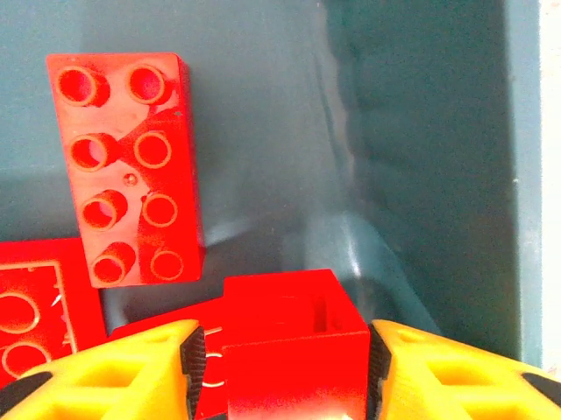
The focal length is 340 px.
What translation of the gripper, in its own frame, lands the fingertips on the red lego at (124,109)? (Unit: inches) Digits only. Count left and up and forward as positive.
+1.6, +2.2, +0.8
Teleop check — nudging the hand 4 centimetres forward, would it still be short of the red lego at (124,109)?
No.
